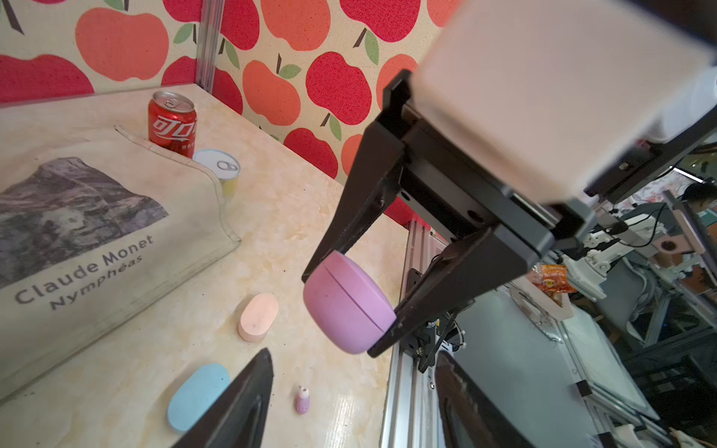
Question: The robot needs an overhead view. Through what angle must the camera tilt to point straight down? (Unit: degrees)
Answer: 55°

